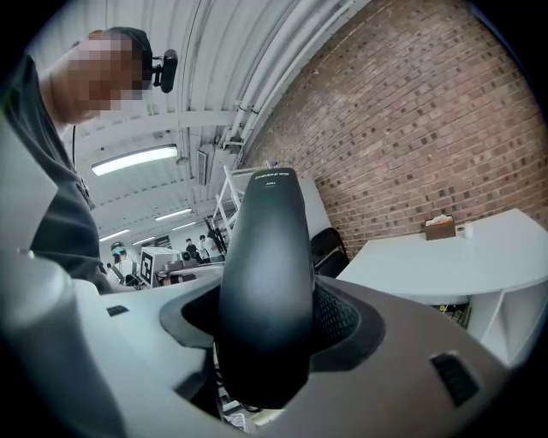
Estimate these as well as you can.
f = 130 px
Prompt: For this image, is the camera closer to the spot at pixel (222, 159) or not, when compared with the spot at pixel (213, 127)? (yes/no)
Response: no

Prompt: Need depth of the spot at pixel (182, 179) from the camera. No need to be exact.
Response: 285cm

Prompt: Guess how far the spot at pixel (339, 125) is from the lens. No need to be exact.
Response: 91cm

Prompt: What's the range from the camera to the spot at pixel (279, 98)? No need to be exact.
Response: 129cm

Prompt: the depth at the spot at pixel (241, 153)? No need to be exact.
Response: 218cm

